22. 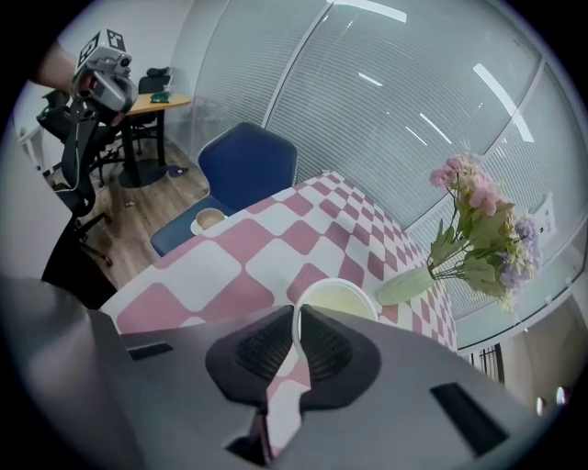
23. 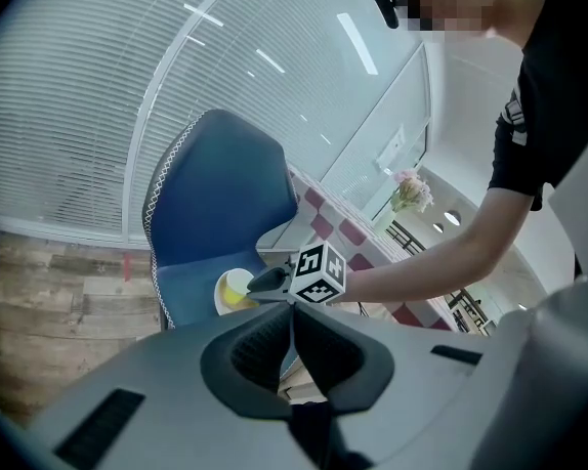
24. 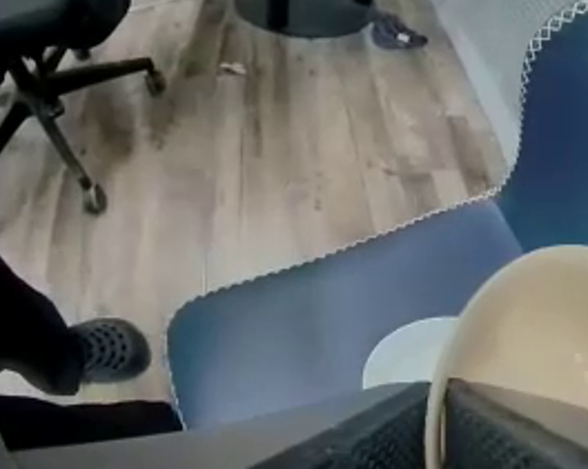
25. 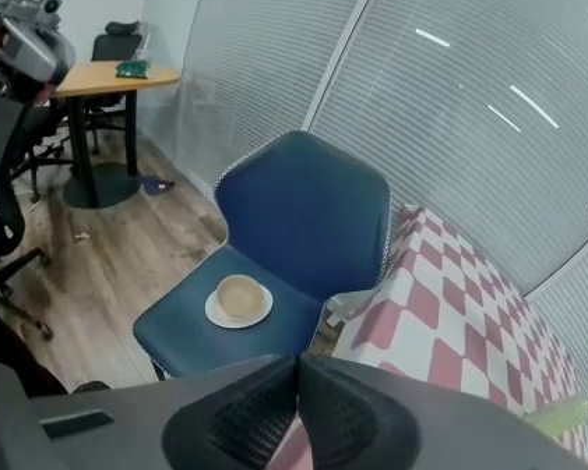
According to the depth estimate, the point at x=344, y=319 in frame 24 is 316 mm from the camera.
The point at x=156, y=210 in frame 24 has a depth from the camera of 891 mm.
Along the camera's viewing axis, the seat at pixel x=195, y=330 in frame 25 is 451 mm out.
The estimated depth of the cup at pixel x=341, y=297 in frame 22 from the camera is 124 mm.
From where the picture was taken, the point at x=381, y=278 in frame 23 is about 255 mm away.
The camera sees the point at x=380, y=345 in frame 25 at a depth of 215 mm.
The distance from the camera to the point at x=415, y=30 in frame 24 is 1221 mm.
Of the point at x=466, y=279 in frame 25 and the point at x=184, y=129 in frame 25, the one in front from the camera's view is the point at x=466, y=279 in frame 25.
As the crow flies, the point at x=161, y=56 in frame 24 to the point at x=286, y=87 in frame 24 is 453 mm.
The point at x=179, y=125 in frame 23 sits 447 mm from the camera.
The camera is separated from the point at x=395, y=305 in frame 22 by 293 mm.
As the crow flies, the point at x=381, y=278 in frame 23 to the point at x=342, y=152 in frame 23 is 1078 mm.
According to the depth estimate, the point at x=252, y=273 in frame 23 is 520 mm from the camera.
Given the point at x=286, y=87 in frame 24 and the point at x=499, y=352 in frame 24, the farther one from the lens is the point at x=286, y=87 in frame 24.
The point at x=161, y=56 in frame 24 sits 1126 mm from the camera.
